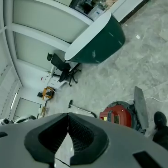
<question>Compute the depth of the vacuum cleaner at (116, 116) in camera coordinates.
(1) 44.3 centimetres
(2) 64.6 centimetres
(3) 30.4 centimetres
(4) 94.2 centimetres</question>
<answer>(1) 44.3 centimetres</answer>
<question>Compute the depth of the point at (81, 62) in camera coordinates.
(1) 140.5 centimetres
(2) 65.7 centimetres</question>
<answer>(1) 140.5 centimetres</answer>
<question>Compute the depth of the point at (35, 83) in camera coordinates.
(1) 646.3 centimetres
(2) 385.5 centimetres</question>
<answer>(2) 385.5 centimetres</answer>
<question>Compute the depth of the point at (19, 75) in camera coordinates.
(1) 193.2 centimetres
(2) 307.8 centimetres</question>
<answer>(2) 307.8 centimetres</answer>
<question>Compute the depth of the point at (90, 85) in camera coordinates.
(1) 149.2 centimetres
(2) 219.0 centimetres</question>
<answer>(1) 149.2 centimetres</answer>
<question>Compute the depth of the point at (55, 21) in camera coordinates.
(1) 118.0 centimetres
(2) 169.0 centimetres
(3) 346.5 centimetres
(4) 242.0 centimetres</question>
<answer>(1) 118.0 centimetres</answer>
